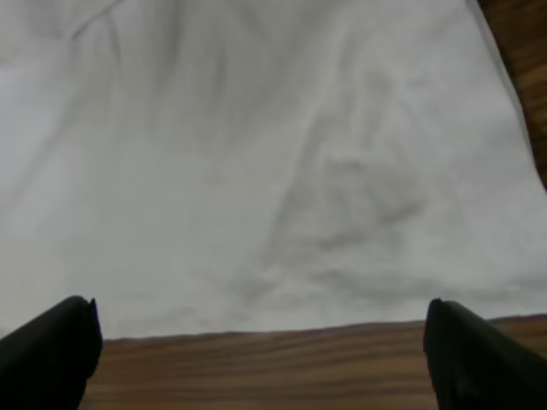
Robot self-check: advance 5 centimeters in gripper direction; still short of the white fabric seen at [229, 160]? Yes.
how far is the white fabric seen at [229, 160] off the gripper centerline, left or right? Just about 13 millimeters to the left.
